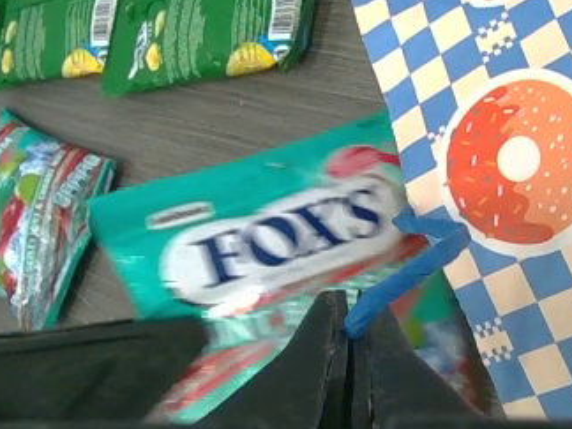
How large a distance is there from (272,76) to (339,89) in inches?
2.03

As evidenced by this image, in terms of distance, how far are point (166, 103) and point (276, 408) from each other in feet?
1.375

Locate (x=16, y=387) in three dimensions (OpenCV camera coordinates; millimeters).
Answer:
(-90, 59, 243)

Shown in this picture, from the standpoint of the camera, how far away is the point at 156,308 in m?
0.262

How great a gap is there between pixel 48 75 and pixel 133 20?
8.8 centimetres

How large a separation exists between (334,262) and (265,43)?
185 millimetres

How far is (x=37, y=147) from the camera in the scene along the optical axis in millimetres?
516

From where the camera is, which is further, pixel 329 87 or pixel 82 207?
pixel 82 207

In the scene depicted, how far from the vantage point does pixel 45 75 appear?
542mm

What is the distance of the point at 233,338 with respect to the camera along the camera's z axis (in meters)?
0.260

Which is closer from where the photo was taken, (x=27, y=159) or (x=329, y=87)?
(x=329, y=87)

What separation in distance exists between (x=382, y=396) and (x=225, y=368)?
0.175 meters

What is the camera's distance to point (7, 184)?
0.505 metres

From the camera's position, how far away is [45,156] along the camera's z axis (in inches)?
19.96

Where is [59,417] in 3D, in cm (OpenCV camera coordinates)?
(-7.7, 7.0, 24.5)

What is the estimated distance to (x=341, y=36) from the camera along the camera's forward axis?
0.412 metres

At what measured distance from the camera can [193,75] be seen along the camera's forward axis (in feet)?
1.461

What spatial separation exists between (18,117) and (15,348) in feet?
1.235

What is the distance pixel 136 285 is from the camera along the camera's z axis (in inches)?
10.39

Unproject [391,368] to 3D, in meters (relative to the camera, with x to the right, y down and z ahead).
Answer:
(0.015, 0.022, 0.098)
